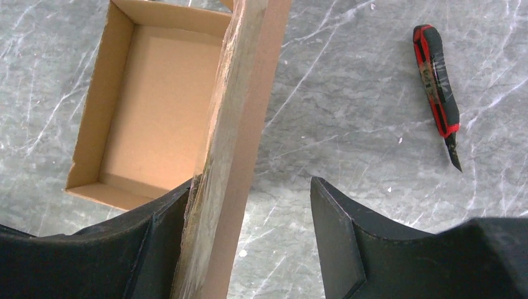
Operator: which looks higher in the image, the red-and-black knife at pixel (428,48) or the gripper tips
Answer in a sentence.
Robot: The red-and-black knife at pixel (428,48) is higher in the image.
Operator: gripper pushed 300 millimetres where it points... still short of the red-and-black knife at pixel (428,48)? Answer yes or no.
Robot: No.
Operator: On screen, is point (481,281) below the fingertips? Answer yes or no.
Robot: Yes.
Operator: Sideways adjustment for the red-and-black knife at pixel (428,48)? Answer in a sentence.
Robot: The left/right gap between the gripper fingers and the red-and-black knife at pixel (428,48) measures 0.198 metres right.
